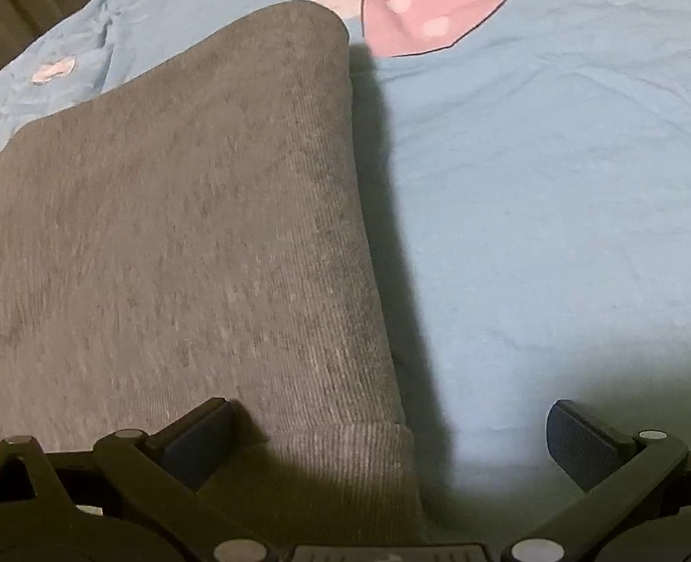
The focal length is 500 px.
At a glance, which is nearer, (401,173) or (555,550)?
(555,550)

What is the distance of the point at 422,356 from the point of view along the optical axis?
0.17m

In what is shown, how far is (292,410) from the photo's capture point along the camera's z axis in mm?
130

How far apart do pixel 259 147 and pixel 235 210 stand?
1.04 inches

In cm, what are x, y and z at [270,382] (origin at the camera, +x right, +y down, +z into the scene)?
(-2.1, 2.8, 13.6)

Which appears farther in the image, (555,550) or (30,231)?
(30,231)

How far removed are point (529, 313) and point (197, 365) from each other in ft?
0.37

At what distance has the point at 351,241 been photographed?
152 mm

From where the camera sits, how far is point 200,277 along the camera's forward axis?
162 mm

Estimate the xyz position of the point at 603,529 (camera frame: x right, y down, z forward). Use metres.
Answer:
(0.036, 0.035, 0.057)

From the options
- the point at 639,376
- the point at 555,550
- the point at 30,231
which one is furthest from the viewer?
the point at 30,231

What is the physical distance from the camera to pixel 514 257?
17.6cm

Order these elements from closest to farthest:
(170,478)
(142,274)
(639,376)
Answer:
(170,478) → (639,376) → (142,274)

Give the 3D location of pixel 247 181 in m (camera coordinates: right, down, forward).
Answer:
(-0.035, -0.035, 0.173)

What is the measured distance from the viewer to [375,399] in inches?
5.00

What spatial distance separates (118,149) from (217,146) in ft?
0.21

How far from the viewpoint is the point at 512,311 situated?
168mm

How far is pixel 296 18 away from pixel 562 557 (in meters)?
0.23

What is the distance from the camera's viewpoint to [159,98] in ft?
0.72

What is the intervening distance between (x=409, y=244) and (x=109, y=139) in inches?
6.10

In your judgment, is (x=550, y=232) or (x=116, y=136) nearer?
(x=550, y=232)

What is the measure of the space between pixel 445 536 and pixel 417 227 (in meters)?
0.12

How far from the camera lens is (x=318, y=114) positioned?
178 mm
